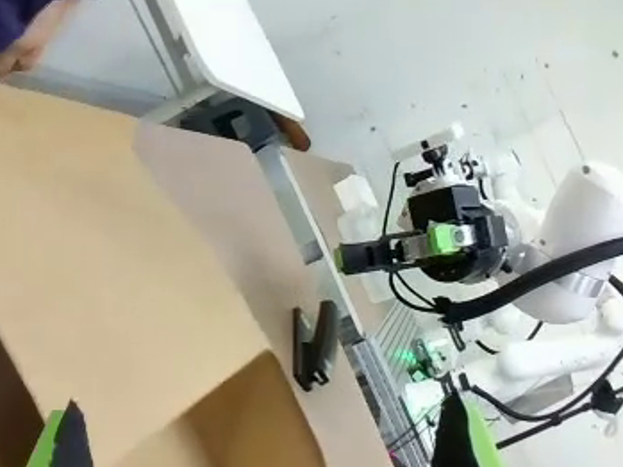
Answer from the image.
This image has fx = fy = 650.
I need to know if the lid at pixel 83,246 is closer than 200 mm to the camera. -> No.
How far from pixel 604,52 is pixel 4,0? Give it in millimetres. -> About 3244 mm.
From the camera's viewpoint, is pixel 9,132 closer in than pixel 318,111? -> Yes.
So how far is pixel 413,430 from the lid at pixel 83,246? Give it in millimetres. -> About 1570 mm.
Okay, pixel 604,52 versus pixel 413,430: which one's closer to the camera? -> Pixel 413,430.
Which one is farther, camera-wise: pixel 382,407 or pixel 124,266? -> Pixel 382,407.
How far back from the lens is pixel 4,0? Give it in millimetres. -> About 398 mm.
How far do you reckon pixel 382,407 is from pixel 9,132? Give it in millimetres. -> About 1533 mm.
